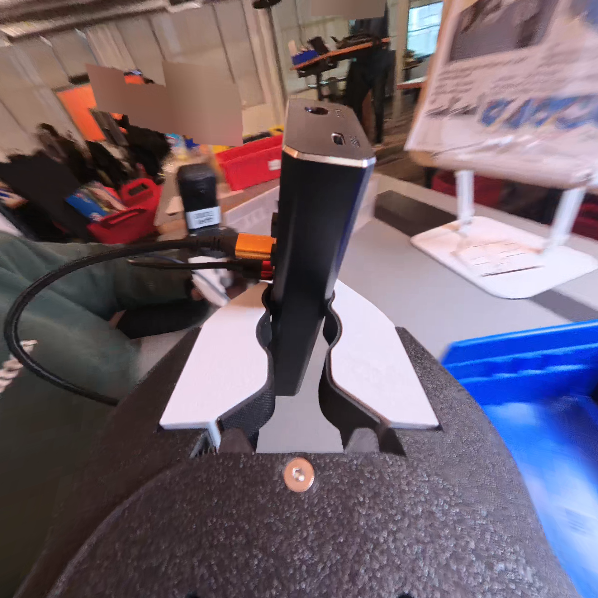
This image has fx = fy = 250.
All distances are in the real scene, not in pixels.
Straight-line distance, the point at column 85, row 120 to the point at column 376, row 277: 642.4 centimeters.
Straight-line distance, the point at column 342, row 408 to the point at column 353, row 593: 3.6 centimeters.
Straight-line distance, the point at column 358, row 270 to the point at column 156, row 6: 700.6 centimeters.
Depth comparison of the point at column 85, row 120 and the point at column 311, row 322: the farther is the point at column 85, row 120.
The depth of the point at column 353, row 593 is 3.7 centimeters.
